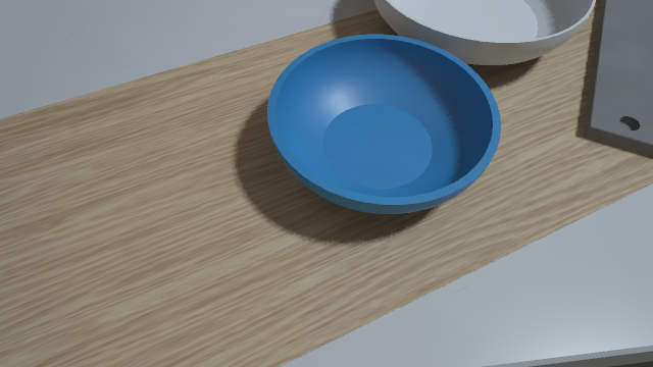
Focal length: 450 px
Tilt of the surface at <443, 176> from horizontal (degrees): 35
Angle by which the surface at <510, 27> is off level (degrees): 0
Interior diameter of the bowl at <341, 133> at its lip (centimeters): 11.1
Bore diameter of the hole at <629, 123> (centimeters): 1.1
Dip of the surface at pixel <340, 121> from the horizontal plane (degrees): 1
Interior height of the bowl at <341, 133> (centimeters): 2.9
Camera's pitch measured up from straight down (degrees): 35
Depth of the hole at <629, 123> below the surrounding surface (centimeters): 0.5
